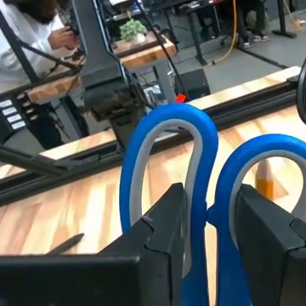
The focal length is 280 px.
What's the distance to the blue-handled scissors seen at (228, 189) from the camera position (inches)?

3.8in.

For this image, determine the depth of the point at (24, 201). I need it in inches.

20.2in.

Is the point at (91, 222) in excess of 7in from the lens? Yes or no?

Yes.

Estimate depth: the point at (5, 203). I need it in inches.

20.6in.

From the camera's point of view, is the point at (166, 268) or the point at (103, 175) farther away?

The point at (103, 175).

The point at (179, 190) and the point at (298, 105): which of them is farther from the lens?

The point at (298, 105).

